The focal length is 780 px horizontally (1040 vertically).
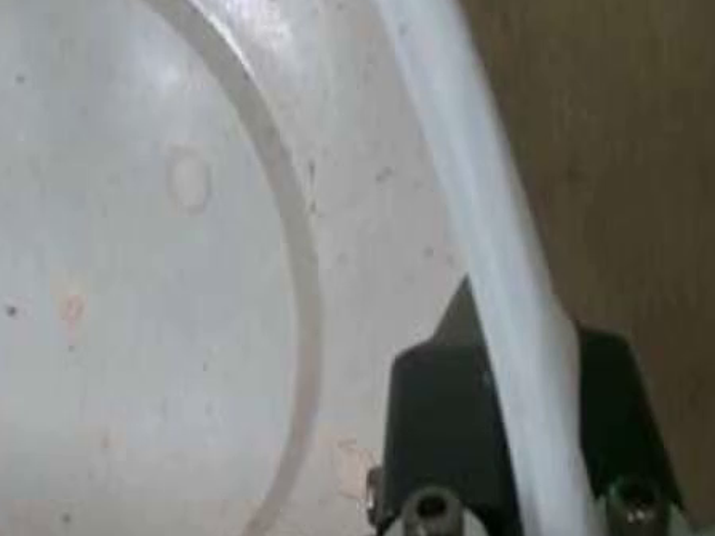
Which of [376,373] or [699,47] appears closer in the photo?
[376,373]

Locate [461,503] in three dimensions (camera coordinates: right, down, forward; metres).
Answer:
(0.013, 0.021, 0.094)

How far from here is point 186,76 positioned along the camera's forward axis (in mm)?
155

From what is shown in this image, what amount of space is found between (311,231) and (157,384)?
0.146 feet

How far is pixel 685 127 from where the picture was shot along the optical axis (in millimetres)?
680

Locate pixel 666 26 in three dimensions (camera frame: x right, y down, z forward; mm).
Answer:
(275, -160, 666)

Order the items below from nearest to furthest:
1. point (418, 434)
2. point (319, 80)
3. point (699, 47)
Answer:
point (418, 434)
point (319, 80)
point (699, 47)

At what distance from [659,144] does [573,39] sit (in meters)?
0.108

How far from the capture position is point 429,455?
0.104 m

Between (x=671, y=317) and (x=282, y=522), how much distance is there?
65.5 cm

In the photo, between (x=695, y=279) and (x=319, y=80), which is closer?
(x=319, y=80)

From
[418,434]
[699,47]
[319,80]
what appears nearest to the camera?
[418,434]

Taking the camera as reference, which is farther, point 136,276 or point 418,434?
point 136,276

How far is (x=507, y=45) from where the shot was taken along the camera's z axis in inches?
28.81

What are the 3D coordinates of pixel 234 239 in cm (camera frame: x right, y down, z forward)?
(-2.3, -0.4, 15.9)

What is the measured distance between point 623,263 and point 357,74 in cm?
65.4

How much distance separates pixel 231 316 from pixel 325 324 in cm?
2.0

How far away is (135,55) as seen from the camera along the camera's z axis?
157 millimetres

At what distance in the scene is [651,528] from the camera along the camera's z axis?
0.086 metres

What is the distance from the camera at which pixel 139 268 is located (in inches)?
6.55

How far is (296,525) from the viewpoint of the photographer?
0.166m

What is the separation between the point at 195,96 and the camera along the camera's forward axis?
155mm

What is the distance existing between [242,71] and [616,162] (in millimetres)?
629
